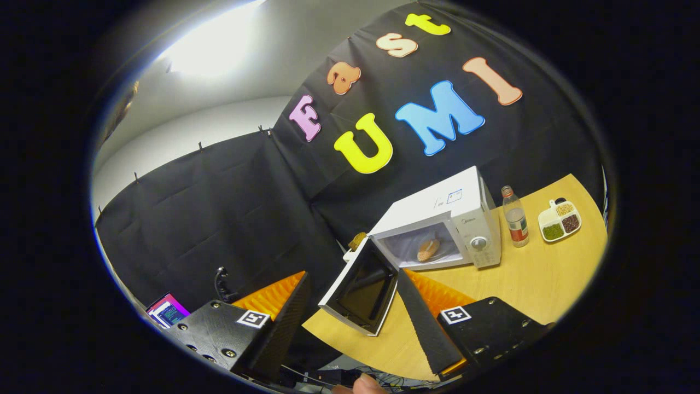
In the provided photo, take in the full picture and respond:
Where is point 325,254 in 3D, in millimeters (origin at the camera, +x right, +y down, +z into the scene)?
(-196, 473, 1289)

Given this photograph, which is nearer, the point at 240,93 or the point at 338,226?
the point at 338,226

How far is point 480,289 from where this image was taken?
1.003ft

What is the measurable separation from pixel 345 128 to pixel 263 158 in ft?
2.762

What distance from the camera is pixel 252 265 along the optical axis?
1.139m

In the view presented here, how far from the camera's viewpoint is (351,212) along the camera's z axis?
1.131 m

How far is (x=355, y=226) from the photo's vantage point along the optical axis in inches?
45.85

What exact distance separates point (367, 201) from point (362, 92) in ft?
2.278

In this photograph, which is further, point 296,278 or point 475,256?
point 475,256

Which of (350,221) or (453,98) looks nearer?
(453,98)

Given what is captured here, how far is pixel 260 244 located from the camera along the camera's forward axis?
1288mm

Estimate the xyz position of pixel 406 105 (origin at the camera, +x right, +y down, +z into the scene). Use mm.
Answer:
(251, -491, 662)

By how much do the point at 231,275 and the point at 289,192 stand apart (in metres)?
0.877

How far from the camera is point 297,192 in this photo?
1.289m

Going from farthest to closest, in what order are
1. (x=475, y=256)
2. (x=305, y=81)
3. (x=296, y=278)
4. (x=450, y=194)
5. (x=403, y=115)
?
(x=305, y=81) → (x=403, y=115) → (x=450, y=194) → (x=475, y=256) → (x=296, y=278)

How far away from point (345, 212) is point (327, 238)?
0.937 feet

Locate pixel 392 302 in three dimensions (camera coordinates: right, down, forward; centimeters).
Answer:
(13.7, 38.3, 47.8)

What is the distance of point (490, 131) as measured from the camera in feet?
1.582

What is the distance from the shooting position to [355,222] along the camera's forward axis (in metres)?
1.158

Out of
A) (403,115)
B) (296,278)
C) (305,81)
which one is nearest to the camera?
(296,278)

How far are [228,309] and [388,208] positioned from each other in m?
0.927

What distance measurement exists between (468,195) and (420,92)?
1.896ft

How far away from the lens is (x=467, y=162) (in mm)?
608
